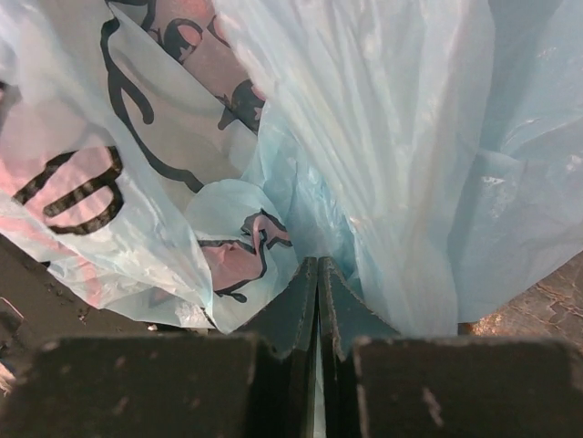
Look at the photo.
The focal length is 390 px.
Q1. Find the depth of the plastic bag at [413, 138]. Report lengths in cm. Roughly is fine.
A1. 13 centimetres

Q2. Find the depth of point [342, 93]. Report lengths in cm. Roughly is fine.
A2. 14 centimetres

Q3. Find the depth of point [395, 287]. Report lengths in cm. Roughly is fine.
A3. 13 centimetres

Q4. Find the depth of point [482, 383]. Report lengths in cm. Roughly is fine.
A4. 3 centimetres

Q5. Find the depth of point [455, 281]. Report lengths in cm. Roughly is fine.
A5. 14 centimetres

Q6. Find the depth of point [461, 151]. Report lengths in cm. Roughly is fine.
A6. 13 centimetres

